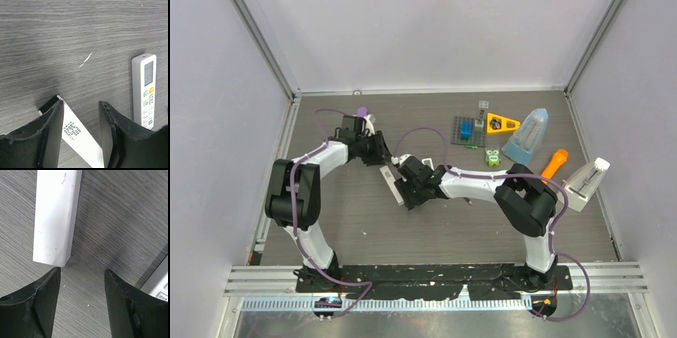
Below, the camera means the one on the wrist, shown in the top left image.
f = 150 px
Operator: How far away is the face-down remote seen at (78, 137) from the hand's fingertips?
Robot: Approx. 6.0 cm
